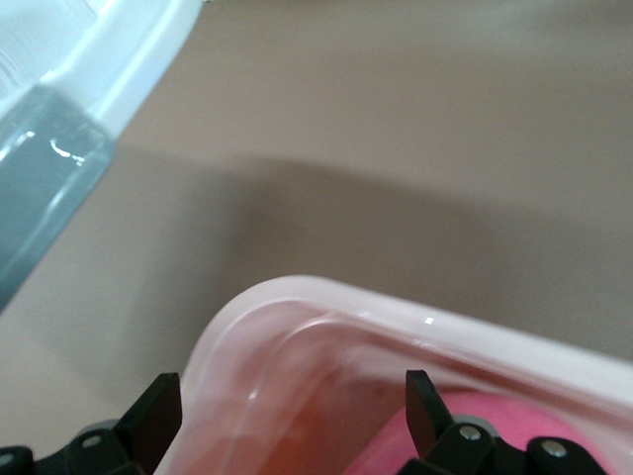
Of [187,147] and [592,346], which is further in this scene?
[187,147]

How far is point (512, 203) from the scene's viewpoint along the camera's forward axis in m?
0.285

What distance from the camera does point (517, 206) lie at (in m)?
0.283

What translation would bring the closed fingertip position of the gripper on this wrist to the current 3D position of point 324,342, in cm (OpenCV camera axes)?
(1.5, 1.4, 10.7)

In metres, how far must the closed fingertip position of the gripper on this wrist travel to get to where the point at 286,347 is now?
0.068

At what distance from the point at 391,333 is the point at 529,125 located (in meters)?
0.236

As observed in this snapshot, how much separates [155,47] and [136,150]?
1.274ft

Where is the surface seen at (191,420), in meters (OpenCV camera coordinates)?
(-0.062, 0.088, 0.185)

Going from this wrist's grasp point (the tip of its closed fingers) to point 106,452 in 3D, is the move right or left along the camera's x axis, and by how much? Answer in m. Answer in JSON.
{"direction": "left", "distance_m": 0.045}

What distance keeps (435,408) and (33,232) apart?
0.531 ft

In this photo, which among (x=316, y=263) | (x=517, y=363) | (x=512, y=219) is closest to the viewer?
(x=517, y=363)

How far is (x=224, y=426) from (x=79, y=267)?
0.379 m

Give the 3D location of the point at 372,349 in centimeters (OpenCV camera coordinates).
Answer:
(4.0, 8.3, 28.9)

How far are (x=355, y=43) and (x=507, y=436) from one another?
1.228 ft

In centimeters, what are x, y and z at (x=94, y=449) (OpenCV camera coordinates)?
(-5.9, 5.6, 10.0)

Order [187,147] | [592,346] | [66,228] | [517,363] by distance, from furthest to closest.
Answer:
[66,228] → [187,147] → [592,346] → [517,363]

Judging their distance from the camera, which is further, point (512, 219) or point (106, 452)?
point (512, 219)

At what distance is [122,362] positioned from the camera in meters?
0.401

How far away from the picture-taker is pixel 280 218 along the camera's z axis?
0.371m

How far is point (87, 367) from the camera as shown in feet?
1.381

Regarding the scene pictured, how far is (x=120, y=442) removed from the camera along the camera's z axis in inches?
4.19

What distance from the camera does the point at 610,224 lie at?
0.255 metres

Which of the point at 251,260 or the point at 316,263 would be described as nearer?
the point at 316,263

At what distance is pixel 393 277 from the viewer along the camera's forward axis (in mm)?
306

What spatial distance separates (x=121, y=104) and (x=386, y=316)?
5.49 inches

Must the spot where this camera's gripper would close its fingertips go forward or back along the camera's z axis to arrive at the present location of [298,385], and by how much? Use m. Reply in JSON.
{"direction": "forward", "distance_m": 0.095}

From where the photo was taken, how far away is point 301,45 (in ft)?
1.426
